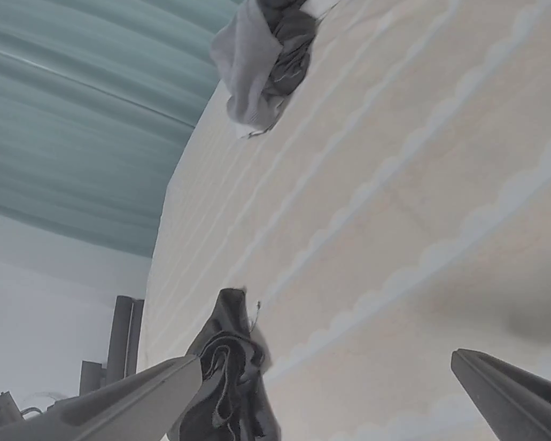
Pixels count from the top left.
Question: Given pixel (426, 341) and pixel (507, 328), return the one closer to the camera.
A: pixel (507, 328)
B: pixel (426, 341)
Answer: A: pixel (507, 328)

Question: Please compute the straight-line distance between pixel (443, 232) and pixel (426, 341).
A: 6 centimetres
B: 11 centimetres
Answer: A: 6 centimetres

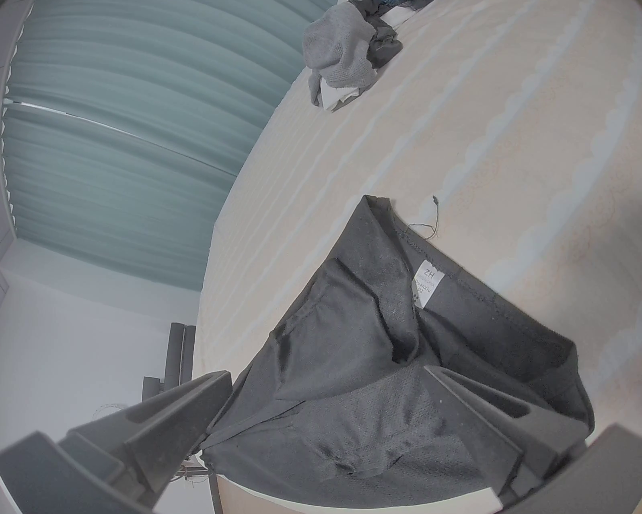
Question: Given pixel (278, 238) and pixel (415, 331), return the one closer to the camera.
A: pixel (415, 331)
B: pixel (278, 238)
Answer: A: pixel (415, 331)

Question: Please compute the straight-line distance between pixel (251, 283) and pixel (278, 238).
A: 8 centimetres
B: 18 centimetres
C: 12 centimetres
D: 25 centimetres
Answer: C: 12 centimetres

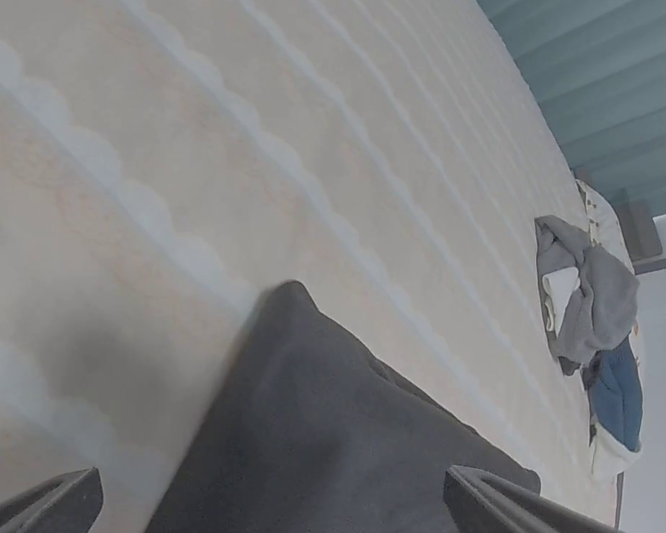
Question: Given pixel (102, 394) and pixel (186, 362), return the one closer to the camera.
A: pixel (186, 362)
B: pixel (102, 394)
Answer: B: pixel (102, 394)

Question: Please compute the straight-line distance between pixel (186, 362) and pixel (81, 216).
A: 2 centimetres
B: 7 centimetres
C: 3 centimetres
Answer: B: 7 centimetres

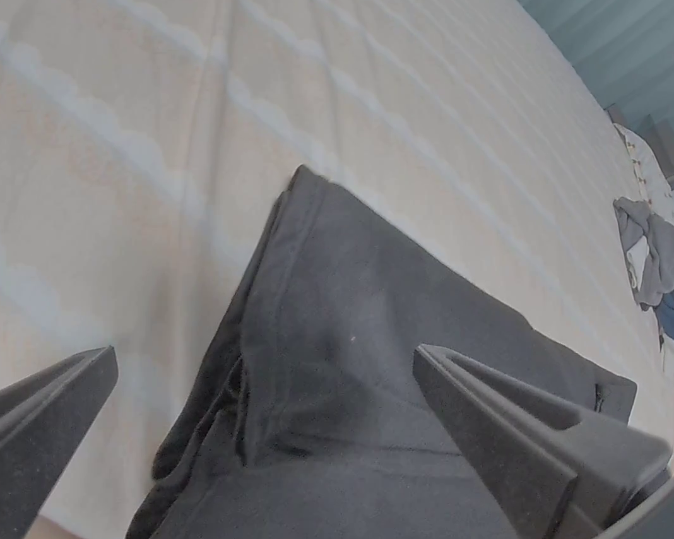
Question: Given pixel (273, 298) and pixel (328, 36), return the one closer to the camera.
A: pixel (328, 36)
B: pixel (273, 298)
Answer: B: pixel (273, 298)

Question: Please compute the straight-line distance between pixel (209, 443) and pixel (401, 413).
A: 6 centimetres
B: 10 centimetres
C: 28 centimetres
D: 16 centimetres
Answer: B: 10 centimetres

